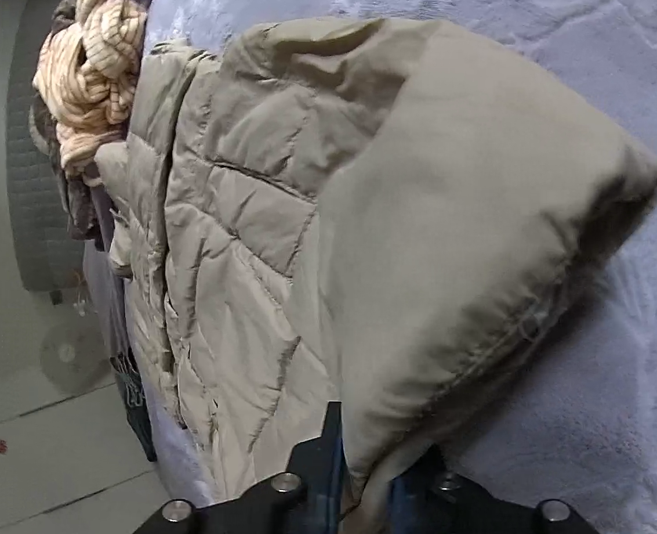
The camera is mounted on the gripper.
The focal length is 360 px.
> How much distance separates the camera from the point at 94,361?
1878 millimetres
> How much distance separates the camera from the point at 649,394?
57 millimetres
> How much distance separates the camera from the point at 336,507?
68 millimetres
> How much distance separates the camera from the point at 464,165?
71 millimetres
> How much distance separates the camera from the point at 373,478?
82 millimetres
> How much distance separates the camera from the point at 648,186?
56 millimetres
